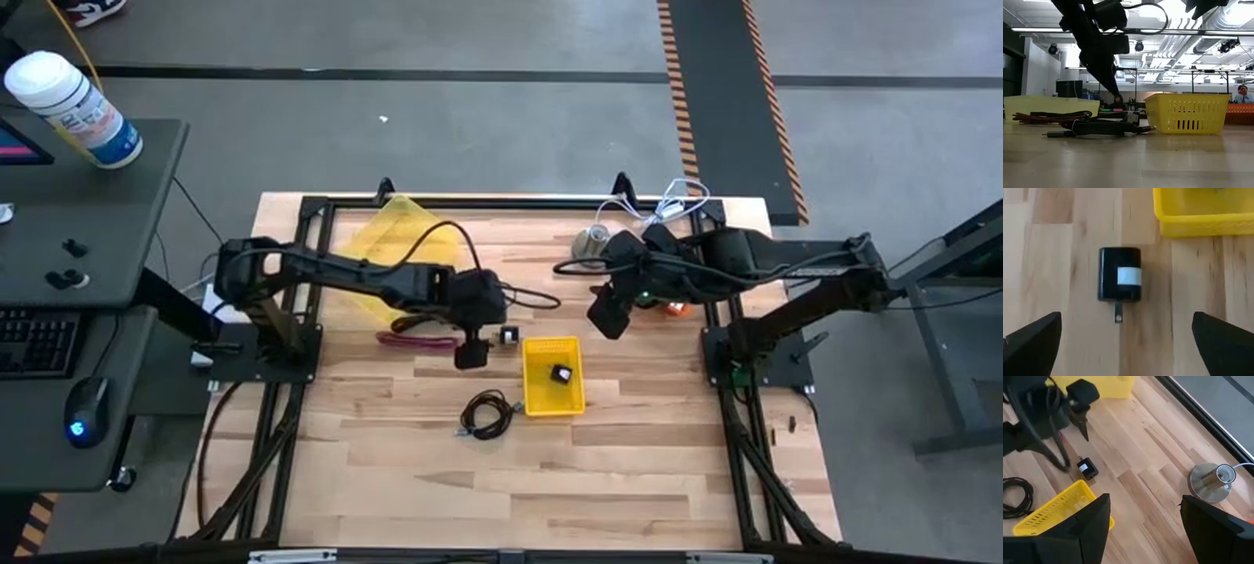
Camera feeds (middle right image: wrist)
How far should I advance the hand so its fingertips are level with the tiny black block at (1120,283)? [cm]
4.6

how far is the tiny black block at (1120,283) off the gripper centerline, left or right? [cm]
left by 0.5

